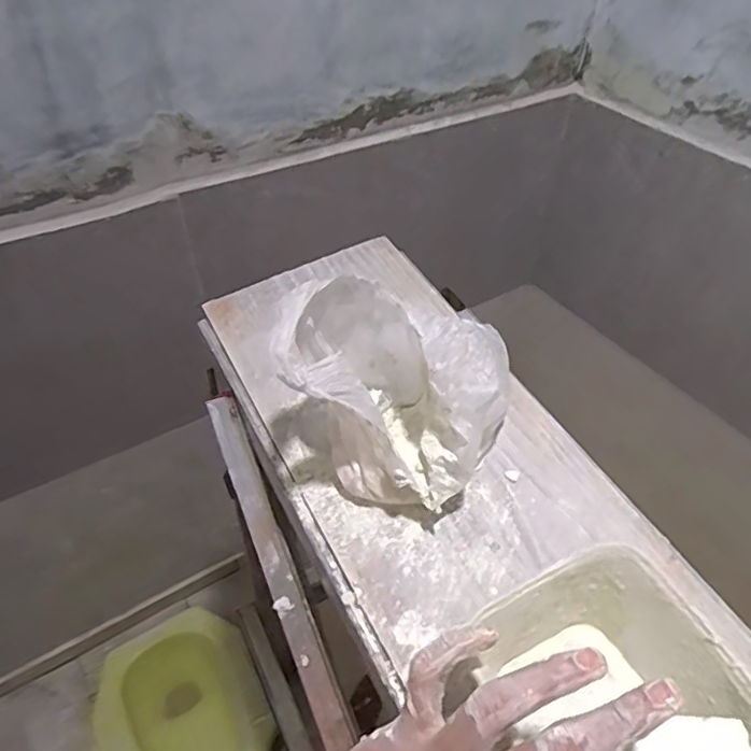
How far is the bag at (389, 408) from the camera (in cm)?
41.8
